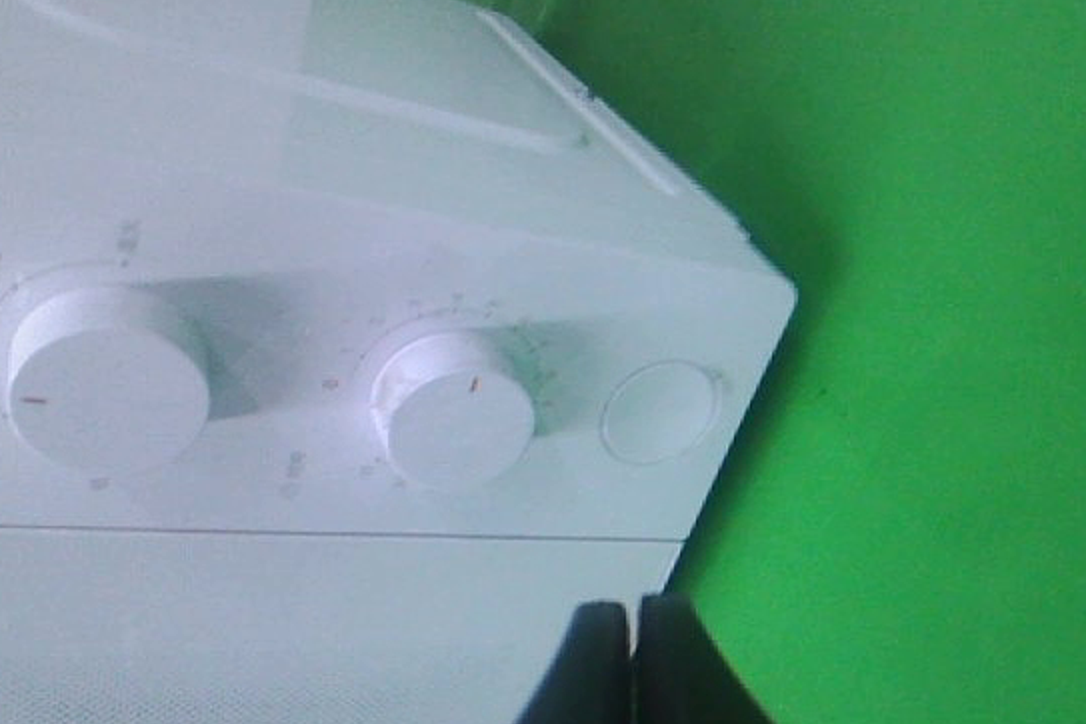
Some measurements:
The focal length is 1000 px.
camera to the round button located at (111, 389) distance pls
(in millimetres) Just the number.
199
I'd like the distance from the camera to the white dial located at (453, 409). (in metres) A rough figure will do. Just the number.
0.23
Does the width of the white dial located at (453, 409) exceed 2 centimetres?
Yes.
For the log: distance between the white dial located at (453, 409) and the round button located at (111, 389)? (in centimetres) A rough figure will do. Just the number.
7
